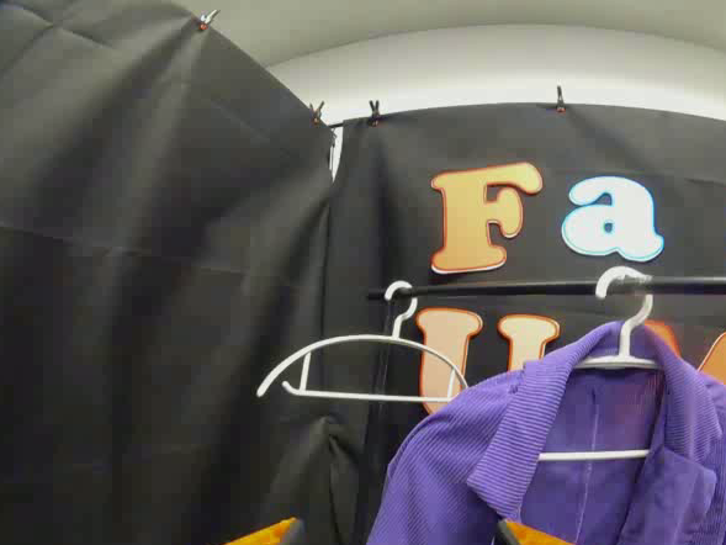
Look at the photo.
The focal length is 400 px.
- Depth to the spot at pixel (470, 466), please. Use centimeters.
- 26.1 cm
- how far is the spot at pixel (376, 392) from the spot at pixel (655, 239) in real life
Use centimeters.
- 75.3 cm
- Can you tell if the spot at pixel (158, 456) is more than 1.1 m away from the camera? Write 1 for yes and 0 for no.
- 0
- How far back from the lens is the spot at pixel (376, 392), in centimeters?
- 89.2 cm
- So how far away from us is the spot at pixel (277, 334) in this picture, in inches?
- 34.7 in
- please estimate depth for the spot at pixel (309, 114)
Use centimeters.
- 112.7 cm
